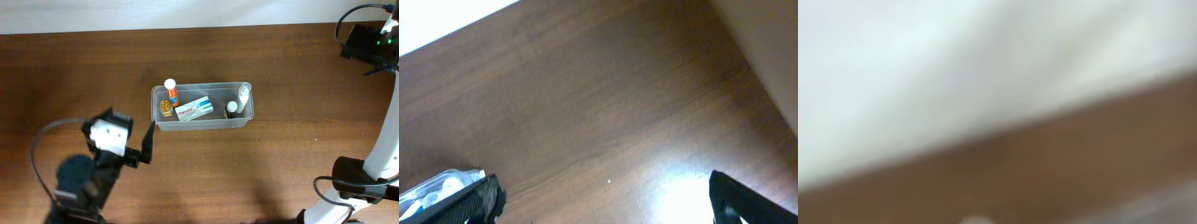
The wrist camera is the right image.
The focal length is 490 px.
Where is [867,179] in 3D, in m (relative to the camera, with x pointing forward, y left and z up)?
(0.636, 0.175, -0.091)

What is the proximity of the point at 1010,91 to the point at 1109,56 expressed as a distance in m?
0.164

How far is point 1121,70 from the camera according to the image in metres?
0.781

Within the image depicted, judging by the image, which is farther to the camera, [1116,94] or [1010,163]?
[1116,94]

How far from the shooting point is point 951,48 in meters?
0.641

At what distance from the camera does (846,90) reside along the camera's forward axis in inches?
23.99

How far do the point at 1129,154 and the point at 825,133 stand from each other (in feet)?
1.308

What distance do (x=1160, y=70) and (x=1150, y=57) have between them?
0.127ft

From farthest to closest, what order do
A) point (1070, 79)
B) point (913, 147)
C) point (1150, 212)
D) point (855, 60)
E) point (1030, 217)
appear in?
point (1070, 79), point (913, 147), point (855, 60), point (1030, 217), point (1150, 212)

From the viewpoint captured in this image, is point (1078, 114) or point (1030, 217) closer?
point (1030, 217)

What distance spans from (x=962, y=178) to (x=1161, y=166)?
25.2 centimetres

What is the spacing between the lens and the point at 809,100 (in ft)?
1.952

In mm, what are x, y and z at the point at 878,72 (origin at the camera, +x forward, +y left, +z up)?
(616, 152, 49)

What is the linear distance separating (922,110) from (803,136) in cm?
16.2

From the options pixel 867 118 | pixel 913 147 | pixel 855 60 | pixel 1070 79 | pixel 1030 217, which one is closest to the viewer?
pixel 1030 217

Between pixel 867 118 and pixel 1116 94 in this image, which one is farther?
pixel 1116 94

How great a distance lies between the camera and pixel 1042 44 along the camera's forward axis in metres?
0.696

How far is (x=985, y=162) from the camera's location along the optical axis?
65.0 cm

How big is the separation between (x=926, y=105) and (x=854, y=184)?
0.145 metres

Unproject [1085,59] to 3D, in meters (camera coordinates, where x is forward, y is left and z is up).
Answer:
(0.741, -0.128, 0.076)

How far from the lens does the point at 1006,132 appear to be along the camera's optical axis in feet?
2.320

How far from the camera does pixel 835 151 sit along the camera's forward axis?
64.5cm

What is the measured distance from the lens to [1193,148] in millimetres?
646
